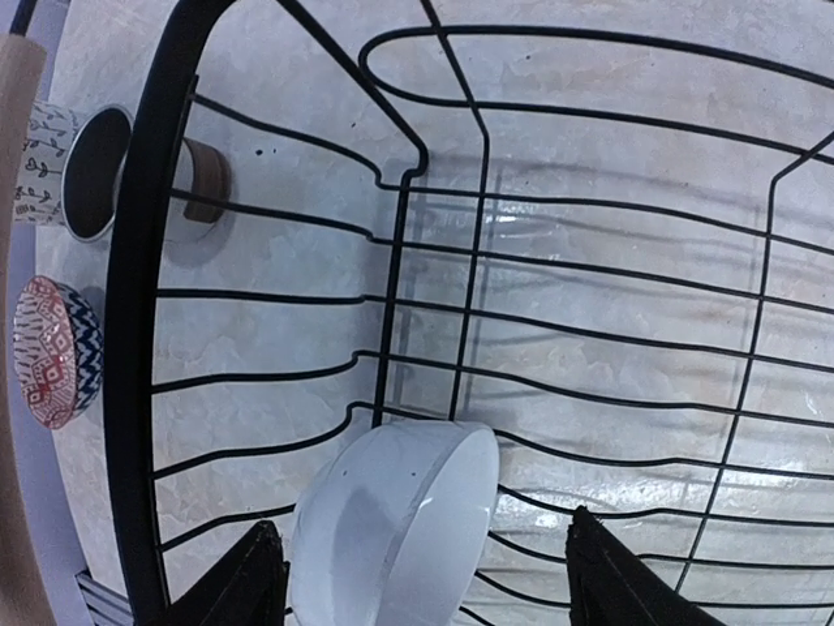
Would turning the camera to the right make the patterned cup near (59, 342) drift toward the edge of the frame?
yes

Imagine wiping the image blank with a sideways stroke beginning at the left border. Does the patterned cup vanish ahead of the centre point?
yes

